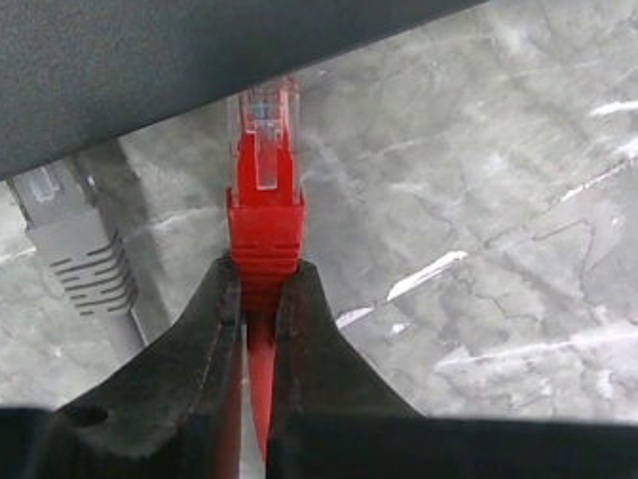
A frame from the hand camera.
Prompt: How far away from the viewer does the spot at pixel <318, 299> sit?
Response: The spot at pixel <318, 299> sits about 4.7in away.

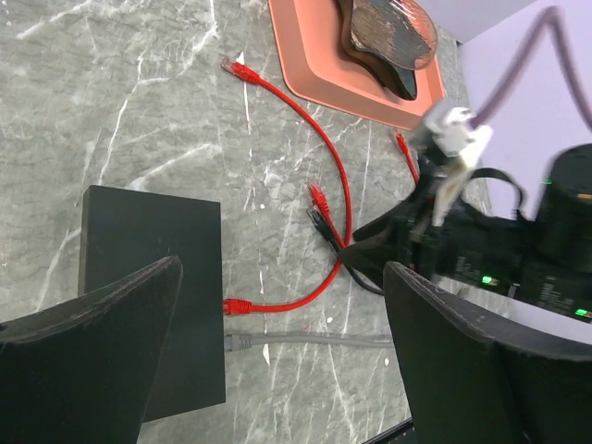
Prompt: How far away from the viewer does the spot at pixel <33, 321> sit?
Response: The spot at pixel <33, 321> sits about 3.2in away.

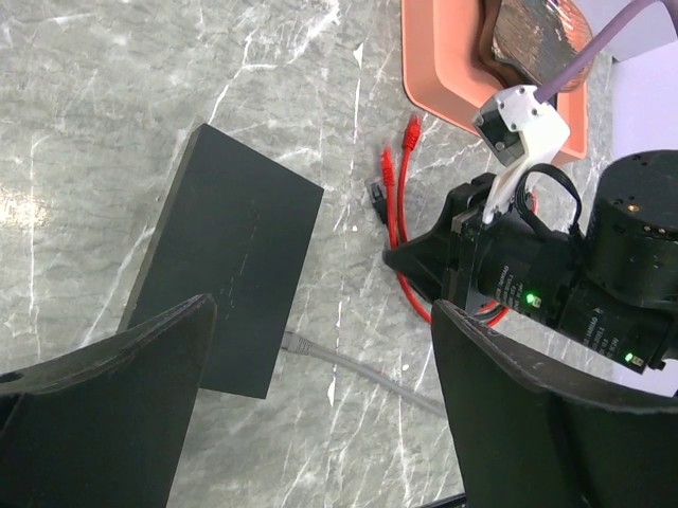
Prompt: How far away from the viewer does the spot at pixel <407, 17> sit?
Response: The spot at pixel <407, 17> sits about 16.1in away.

